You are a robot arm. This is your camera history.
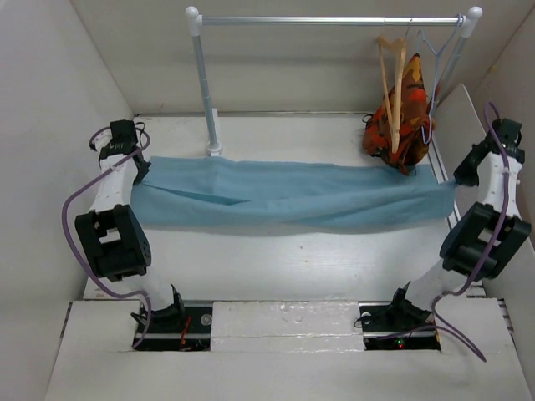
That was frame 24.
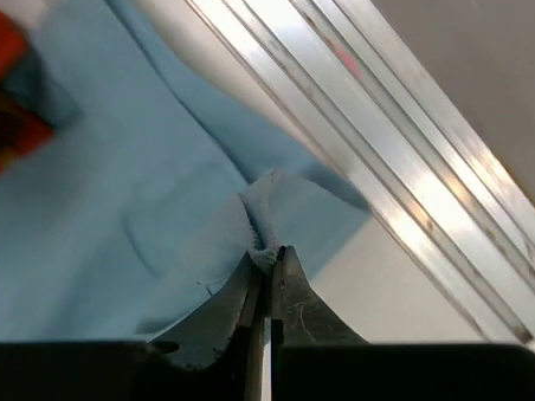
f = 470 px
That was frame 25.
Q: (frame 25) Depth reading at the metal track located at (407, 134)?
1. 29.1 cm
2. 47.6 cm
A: 1.
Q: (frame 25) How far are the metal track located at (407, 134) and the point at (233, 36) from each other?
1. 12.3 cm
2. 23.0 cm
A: 1.
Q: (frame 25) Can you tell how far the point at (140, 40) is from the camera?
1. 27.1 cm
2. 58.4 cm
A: 1.
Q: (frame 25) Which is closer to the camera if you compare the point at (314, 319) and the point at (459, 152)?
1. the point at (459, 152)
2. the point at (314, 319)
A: 2.
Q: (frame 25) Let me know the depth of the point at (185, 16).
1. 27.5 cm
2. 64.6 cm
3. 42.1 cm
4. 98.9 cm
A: 1.
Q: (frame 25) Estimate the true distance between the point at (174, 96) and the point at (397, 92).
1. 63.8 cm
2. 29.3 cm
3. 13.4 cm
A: 3.
